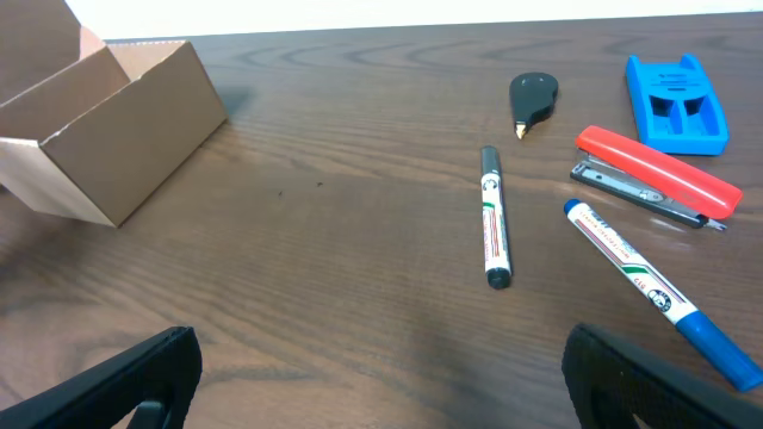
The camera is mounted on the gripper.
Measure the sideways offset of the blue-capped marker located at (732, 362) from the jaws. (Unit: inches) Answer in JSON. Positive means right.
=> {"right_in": 6.8}
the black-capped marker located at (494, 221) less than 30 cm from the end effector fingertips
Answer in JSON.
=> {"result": true}
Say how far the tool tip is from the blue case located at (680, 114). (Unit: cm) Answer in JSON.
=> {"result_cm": 33.9}
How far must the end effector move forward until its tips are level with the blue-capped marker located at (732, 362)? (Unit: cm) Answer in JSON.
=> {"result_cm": 6.9}
